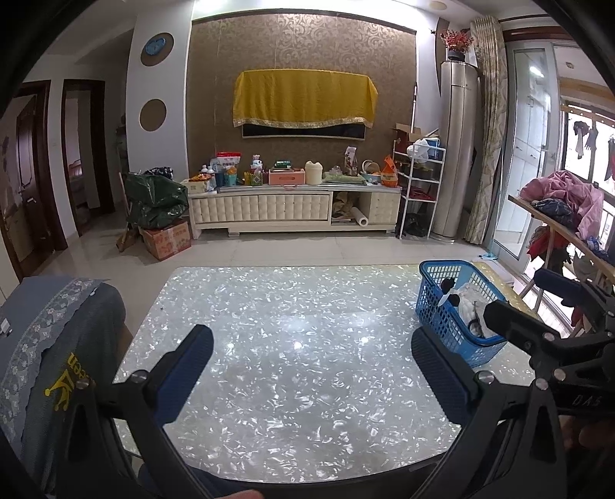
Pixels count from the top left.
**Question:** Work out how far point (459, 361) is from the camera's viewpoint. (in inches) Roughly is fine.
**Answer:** about 3 inches

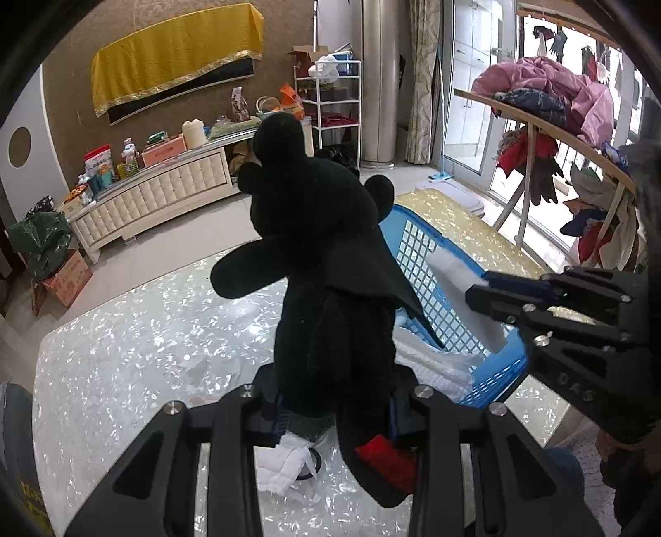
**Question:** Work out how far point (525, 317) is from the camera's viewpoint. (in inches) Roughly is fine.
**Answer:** about 4 inches

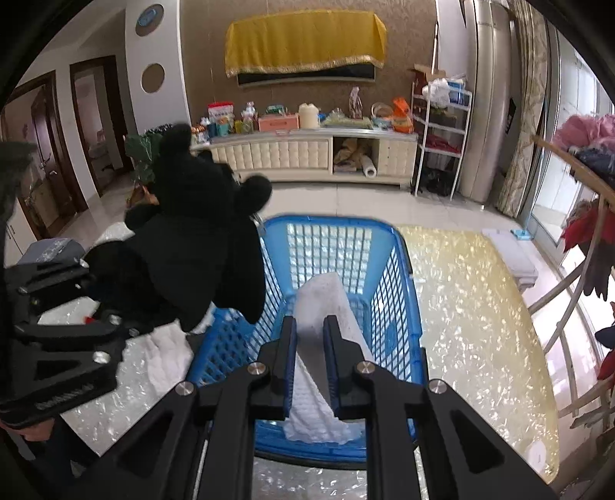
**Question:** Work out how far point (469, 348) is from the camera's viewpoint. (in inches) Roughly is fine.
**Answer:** about 11 inches

